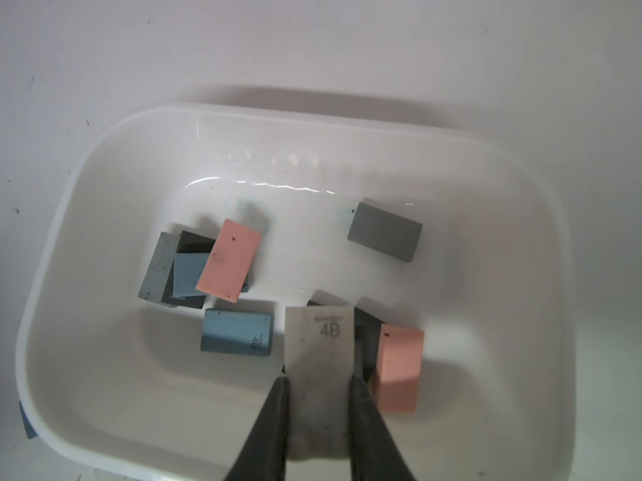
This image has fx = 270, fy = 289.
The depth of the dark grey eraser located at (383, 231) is 182 mm.
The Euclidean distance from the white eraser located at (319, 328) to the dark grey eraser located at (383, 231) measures 103 mm.
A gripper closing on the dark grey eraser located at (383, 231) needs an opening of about 25 mm.
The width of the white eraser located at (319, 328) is 20 mm.
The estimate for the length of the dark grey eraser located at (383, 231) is 45 mm.
